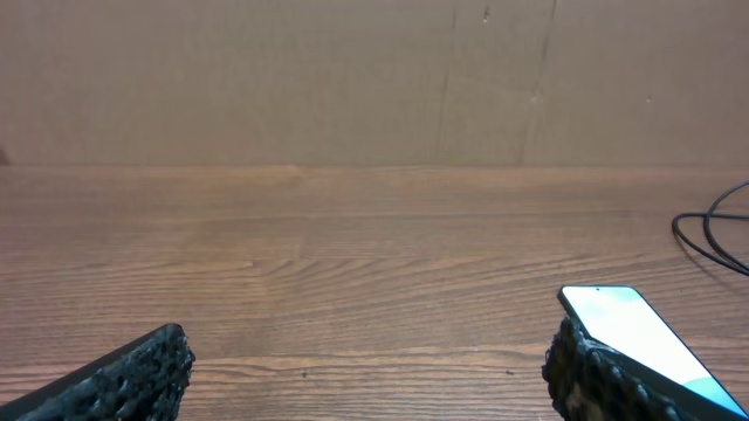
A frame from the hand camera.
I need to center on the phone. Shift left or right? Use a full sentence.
In this image, the phone sits on the gripper's right.

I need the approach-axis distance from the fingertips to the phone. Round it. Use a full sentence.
Along where the gripper points, the separation between its tips and the phone is 0.18 m.

